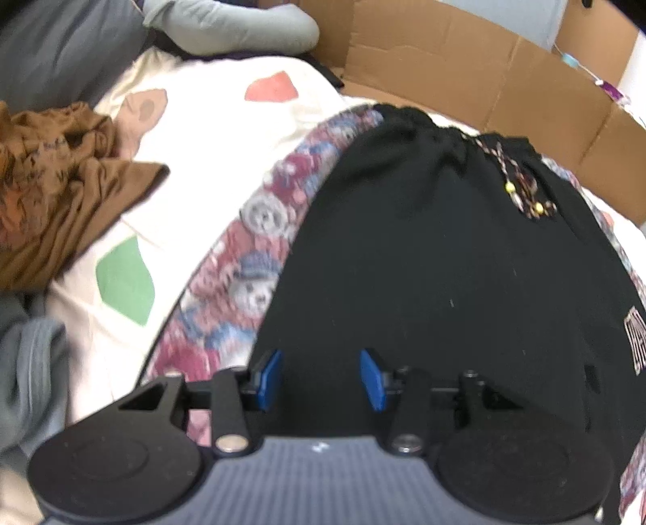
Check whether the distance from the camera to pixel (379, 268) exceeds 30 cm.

no

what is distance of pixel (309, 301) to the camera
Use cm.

20.5 cm

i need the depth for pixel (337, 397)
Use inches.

6.9 in

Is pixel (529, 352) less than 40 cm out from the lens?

yes

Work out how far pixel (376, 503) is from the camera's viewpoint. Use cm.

4.3 cm

